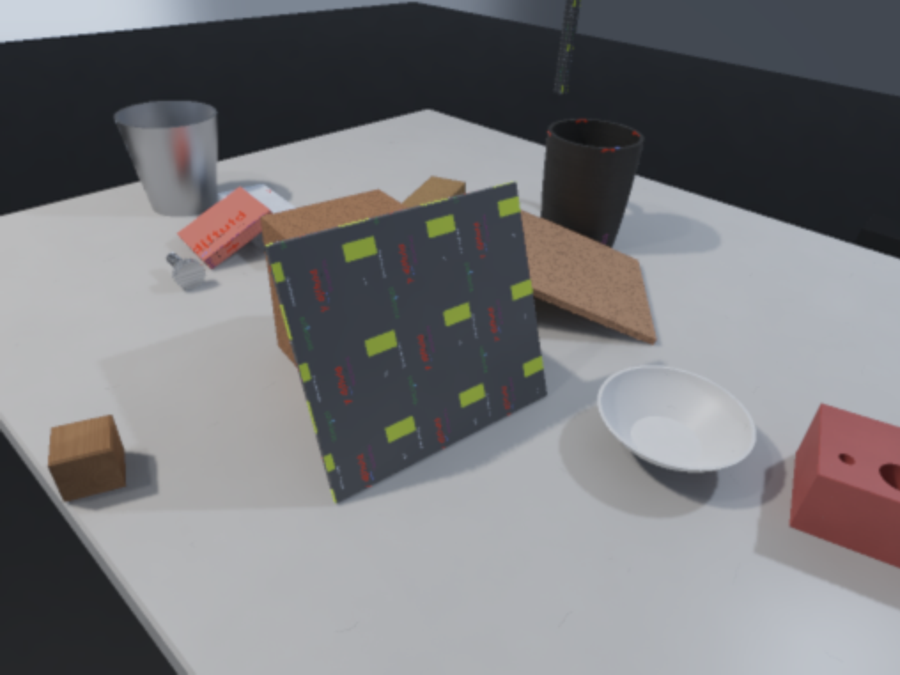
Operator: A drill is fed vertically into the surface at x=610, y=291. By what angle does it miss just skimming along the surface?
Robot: 71 deg
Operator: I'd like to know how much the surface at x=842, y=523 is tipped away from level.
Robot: 90 deg
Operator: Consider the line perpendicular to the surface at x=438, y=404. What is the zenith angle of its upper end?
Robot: 69 deg
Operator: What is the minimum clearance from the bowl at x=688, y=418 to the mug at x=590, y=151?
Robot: 19.9 cm
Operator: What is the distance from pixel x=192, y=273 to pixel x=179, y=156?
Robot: 14.1 cm
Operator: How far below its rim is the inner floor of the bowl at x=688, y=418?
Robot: 2.2 cm
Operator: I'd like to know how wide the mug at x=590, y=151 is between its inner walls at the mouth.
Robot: 7.7 cm
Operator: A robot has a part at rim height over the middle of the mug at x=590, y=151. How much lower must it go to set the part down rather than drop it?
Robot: 9.9 cm
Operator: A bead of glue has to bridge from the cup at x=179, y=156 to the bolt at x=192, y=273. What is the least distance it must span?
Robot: 10.2 cm
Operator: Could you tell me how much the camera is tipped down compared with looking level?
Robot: 35 deg
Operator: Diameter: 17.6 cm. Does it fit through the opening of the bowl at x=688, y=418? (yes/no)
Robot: no
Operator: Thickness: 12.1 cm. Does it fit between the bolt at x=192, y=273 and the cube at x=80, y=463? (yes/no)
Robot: yes
